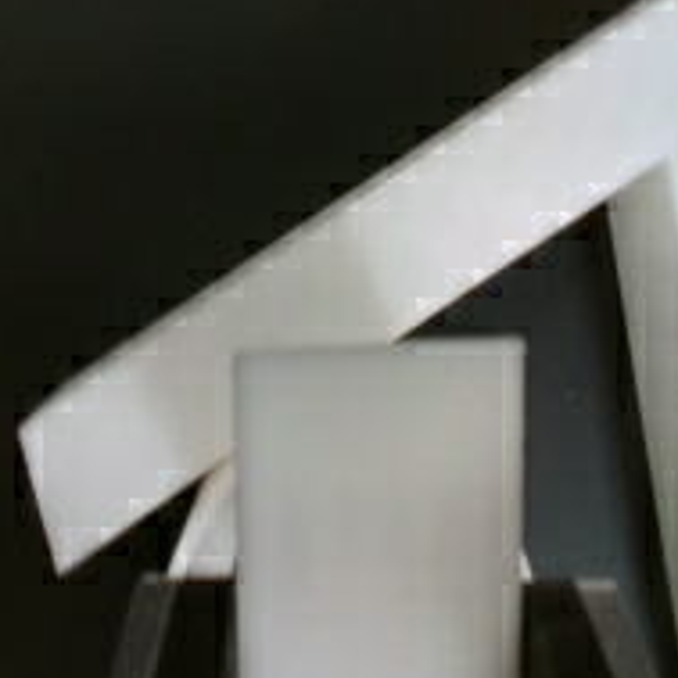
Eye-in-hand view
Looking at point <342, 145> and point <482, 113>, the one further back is point <342, 145>.
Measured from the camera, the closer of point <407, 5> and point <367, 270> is point <367, 270>.
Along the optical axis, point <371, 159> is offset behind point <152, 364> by 3.2 cm.
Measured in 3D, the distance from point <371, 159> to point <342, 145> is 0.8 cm.
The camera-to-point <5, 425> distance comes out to 15.3 cm.
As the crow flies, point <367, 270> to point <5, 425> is 10.1 cm.
